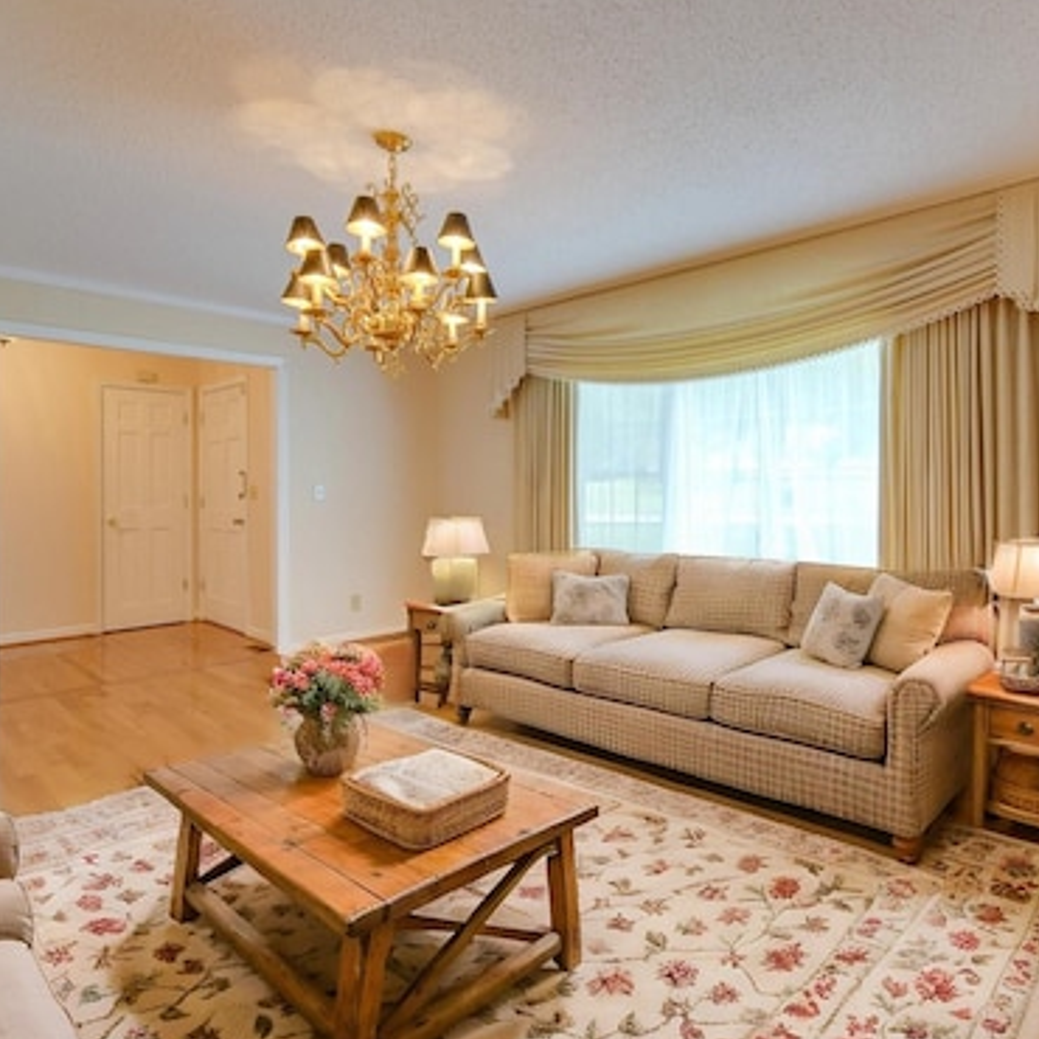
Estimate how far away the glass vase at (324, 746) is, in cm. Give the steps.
Edges: (292, 744), (362, 744)
True span ~ 19.5 cm
Apparent span = 362 - 292 = 70 px
Focal length ~ 770 px
Distance = focal length * true span / apparent span = 770 * 19.5 / 70 = 214.5 cm
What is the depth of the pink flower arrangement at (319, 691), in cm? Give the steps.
Edges: (268, 684), (383, 684)
True span ~ 31.7 cm
Apparent span = 383 - 268 = 115 px
Distance = focal length * true span / apparent span = 770 * 31.7 / 115 = 212.3 cm
